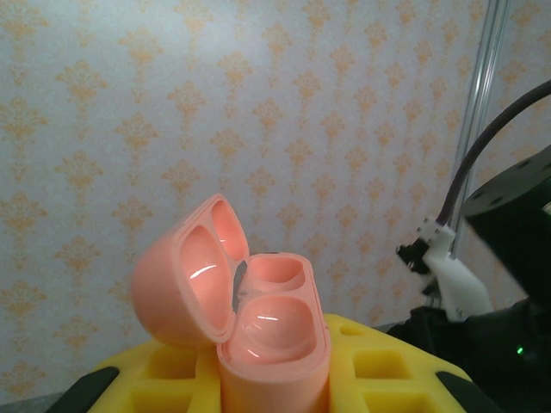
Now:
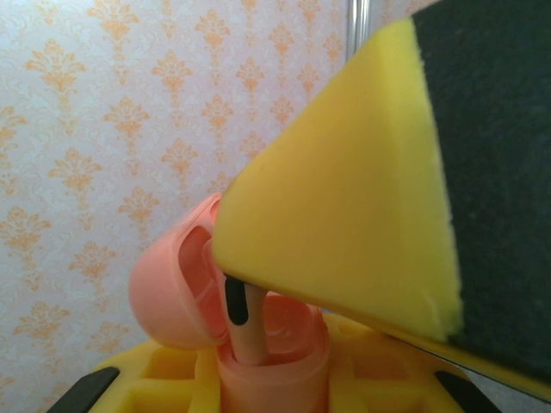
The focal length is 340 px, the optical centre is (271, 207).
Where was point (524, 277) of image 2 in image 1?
out of view
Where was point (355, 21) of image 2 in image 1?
[474, 101]
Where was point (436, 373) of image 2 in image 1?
on the gripper
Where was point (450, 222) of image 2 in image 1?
out of view
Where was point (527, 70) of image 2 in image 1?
out of view
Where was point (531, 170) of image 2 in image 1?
out of view
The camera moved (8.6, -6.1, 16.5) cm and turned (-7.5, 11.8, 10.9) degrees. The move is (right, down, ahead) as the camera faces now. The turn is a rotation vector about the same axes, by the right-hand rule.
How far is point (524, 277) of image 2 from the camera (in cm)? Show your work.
In image 1: out of view, so can't triangulate
Depth ≈ 2.5 cm
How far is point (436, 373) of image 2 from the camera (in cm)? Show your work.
In image 1: it moves with the camera, so can't triangulate
Depth ≈ 6.0 cm
